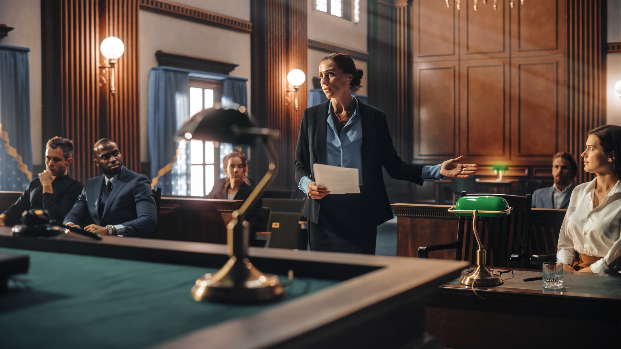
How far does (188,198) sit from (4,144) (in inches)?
85.3

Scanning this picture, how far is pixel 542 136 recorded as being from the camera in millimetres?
9680

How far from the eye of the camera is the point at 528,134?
385 inches

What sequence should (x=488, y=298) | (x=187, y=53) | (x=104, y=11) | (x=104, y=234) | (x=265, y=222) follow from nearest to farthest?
(x=488, y=298), (x=104, y=234), (x=265, y=222), (x=104, y=11), (x=187, y=53)

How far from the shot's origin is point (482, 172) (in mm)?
10031

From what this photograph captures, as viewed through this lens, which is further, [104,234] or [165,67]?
[165,67]

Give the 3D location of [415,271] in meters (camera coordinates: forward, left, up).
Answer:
(1.07, -0.21, -0.19)

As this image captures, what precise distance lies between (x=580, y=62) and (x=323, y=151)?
8.78 meters

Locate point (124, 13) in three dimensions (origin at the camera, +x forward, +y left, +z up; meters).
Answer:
(6.42, 2.24, 1.94)

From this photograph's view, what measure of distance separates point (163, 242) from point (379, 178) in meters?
1.03

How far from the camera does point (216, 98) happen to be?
798cm

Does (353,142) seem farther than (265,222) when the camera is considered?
No

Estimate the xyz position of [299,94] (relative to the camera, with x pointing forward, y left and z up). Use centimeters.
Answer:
(940, 19, 141)

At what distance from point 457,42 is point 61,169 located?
27.5ft

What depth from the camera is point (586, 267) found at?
2.60 metres

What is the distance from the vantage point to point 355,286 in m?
0.93

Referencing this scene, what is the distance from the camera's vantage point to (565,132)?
9547 mm

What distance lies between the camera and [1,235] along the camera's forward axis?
1504 millimetres

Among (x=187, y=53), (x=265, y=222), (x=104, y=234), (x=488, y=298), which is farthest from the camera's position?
(x=187, y=53)

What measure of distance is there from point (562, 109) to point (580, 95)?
37 cm

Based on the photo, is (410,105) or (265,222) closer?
(265,222)

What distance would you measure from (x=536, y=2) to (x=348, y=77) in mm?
8776

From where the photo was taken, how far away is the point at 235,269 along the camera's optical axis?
101 centimetres
